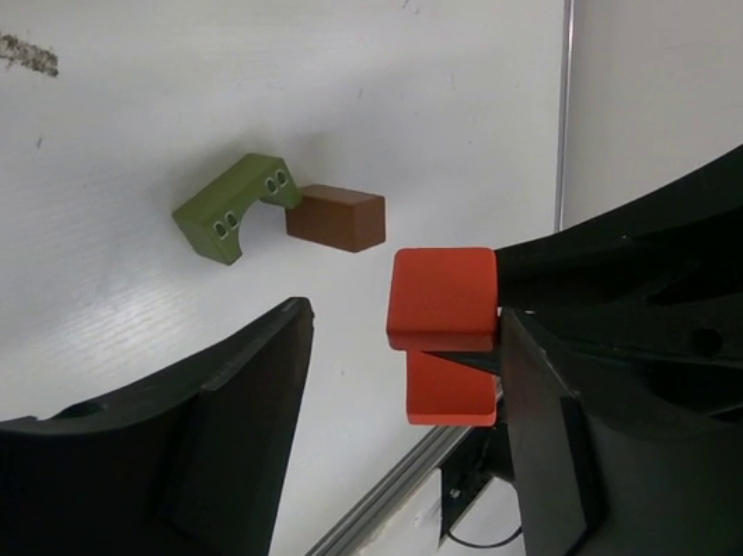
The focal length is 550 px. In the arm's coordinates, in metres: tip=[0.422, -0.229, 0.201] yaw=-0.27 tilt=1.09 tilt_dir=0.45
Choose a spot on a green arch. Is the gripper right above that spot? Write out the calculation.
Green arch: at (234, 207)
Going straight down, the gripper lands at: (401, 313)
Offset right in the picture ≈ 0.063 m, after correcting for the viewing angle (in raw pixels, the point is left of the landing spot)
Offset up in the picture ≈ 0.002 m
Picture right, in the arm's axes = (cos(yaw), sin(yaw)) = (cos(-0.27), sin(-0.27)) = (0.964, -0.267)
Picture up, in the arm's axes = (-sin(yaw), cos(yaw)) = (0.267, 0.964)
Move = offset right × picture right + offset up × picture up = 0.063 × (0.964, -0.267) + 0.002 × (0.267, 0.964) = (0.061, -0.015) m
Goal = tip + move = (0.422, -0.229) + (0.061, -0.015) = (0.483, -0.244) m
Length of the move = √(0.061² + (-0.015)²) = 0.063 m
Lined up (within 0.02 m)? 0.063 ≥ 0.02, so no
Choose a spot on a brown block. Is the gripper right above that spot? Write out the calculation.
Brown block: at (337, 217)
Going straight down, the gripper lands at: (401, 313)
Offset right in the picture ≈ 0.120 m, after correcting for the viewing angle (in raw pixels, the point is left of the landing spot)
Offset up in the picture ≈ -0.010 m, after correcting for the viewing angle (in raw pixels, the point is above the landing spot)
Picture right, in the arm's axes = (cos(yaw), sin(yaw)) = (cos(-0.27), sin(-0.27)) = (0.964, -0.267)
Picture up, in the arm's axes = (-sin(yaw), cos(yaw)) = (0.267, 0.964)
Move = offset right × picture right + offset up × picture up = 0.120 × (0.964, -0.267) + (-0.010) × (0.267, 0.964) = (0.113, -0.042) m
Goal = tip + move = (0.422, -0.229) + (0.113, -0.042) = (0.535, -0.271) m
Length of the move = √(0.113² + (-0.042)²) = 0.121 m
Lined up (within 0.02 m)? 0.121 ≥ 0.02, so no
